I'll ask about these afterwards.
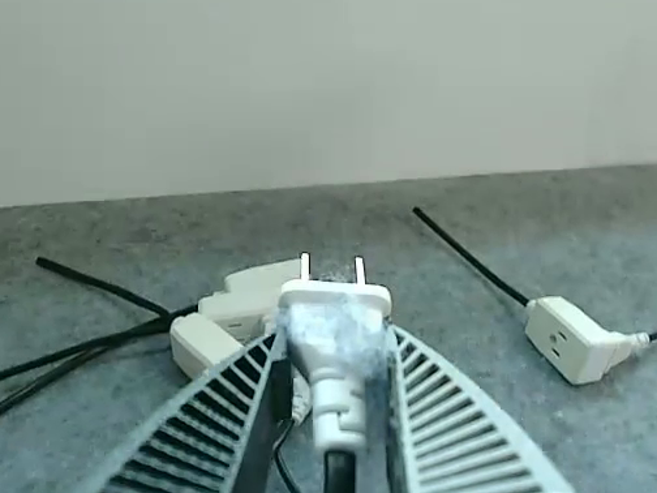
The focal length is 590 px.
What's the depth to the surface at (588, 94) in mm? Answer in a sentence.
The surface at (588, 94) lies at roughly 520 mm from the camera.

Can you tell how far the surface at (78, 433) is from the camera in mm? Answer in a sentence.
The distance between the lens and the surface at (78, 433) is 273 mm.

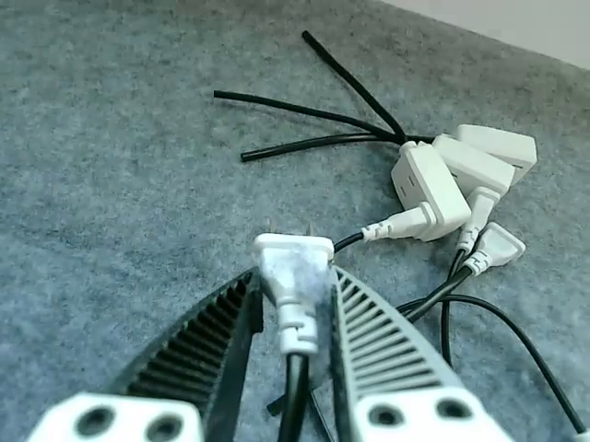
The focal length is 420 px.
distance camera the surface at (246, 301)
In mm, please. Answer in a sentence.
Along the camera's viewing axis, the surface at (246, 301) is 115 mm out.

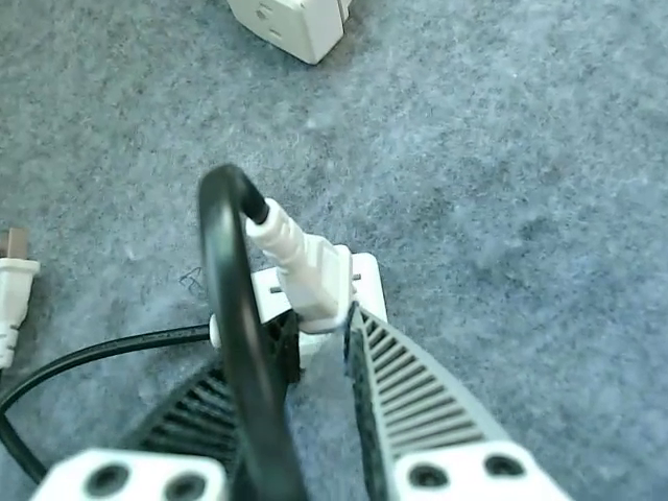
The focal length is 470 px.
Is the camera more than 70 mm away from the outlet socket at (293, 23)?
yes

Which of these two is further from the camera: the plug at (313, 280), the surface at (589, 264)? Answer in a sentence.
Comparing how far the plug at (313, 280) and the surface at (589, 264) are from the camera, the farther is the surface at (589, 264).

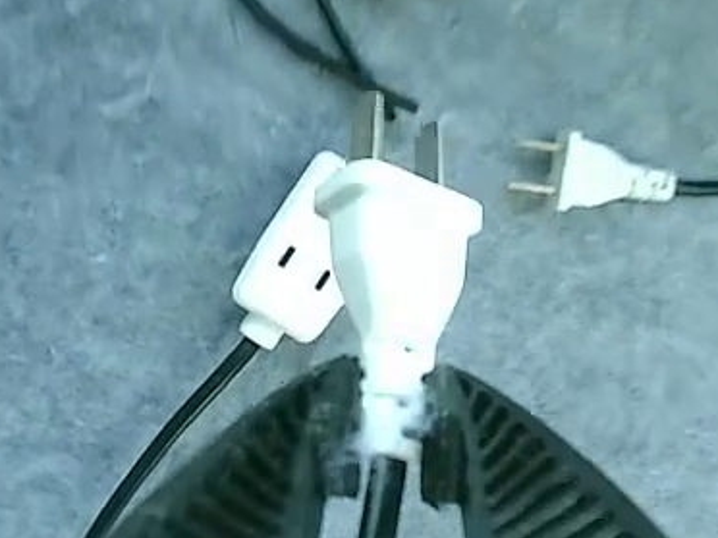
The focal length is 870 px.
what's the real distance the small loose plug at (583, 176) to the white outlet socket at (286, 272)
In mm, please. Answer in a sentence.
A straight line from the small loose plug at (583, 176) to the white outlet socket at (286, 272) would be 89 mm long.

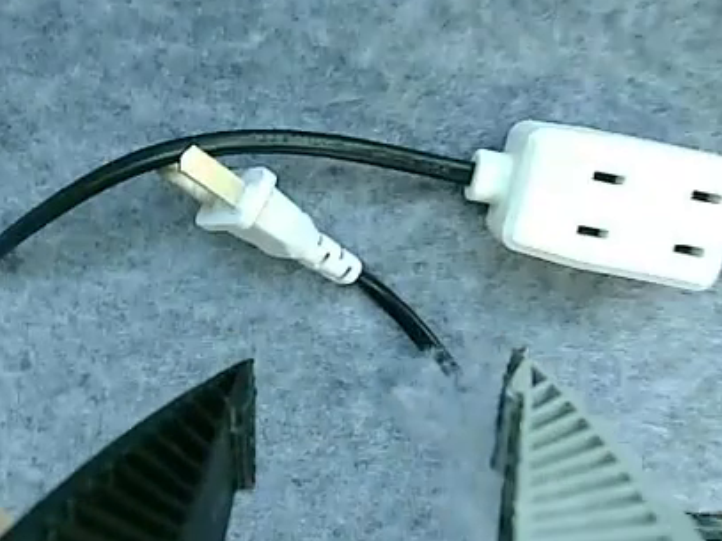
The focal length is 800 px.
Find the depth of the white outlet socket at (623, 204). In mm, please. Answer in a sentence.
The distance from the camera to the white outlet socket at (623, 204) comes out to 189 mm.

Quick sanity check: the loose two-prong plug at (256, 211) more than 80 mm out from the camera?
yes

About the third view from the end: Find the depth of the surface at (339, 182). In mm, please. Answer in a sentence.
The surface at (339, 182) sits 170 mm from the camera.

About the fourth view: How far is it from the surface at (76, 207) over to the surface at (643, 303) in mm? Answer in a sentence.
The distance separating the surface at (76, 207) and the surface at (643, 303) is roughly 170 mm.

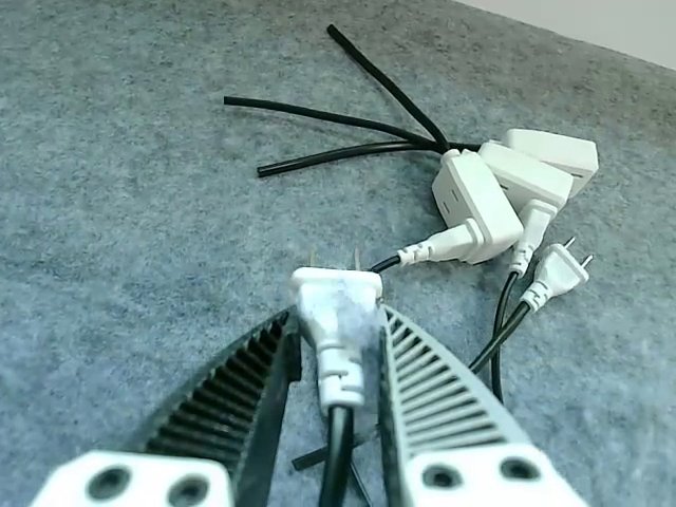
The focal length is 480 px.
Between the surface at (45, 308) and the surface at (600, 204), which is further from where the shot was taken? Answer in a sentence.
Given the surface at (600, 204) and the surface at (45, 308), the farther one from the lens is the surface at (600, 204).

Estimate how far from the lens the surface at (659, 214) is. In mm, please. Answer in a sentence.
Relative to the camera, the surface at (659, 214) sits at a depth of 278 mm.

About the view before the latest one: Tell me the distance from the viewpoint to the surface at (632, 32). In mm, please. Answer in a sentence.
The distance from the camera to the surface at (632, 32) comes out to 181 mm.

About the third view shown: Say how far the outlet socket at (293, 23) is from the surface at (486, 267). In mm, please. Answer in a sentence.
In the real scene, the outlet socket at (293, 23) and the surface at (486, 267) are separated by 107 mm, point to point.

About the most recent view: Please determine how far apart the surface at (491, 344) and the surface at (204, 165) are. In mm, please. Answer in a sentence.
A string stretched from the surface at (491, 344) to the surface at (204, 165) would measure 158 mm.

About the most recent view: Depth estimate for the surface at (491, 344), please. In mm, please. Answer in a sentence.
The camera is separated from the surface at (491, 344) by 201 mm.

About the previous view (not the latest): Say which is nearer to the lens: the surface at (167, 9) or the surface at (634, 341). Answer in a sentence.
In the depth comparison of the surface at (167, 9) and the surface at (634, 341), the closer one is the surface at (167, 9).

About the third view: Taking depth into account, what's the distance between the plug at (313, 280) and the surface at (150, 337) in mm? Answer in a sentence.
The distance of the plug at (313, 280) from the surface at (150, 337) is about 78 mm.

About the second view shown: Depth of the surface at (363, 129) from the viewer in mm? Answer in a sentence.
From where the picture was taken, the surface at (363, 129) is about 269 mm away.

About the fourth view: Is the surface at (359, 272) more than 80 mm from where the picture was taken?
yes

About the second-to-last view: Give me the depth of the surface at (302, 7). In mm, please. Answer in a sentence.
By my estimate, the surface at (302, 7) is 177 mm from the camera.

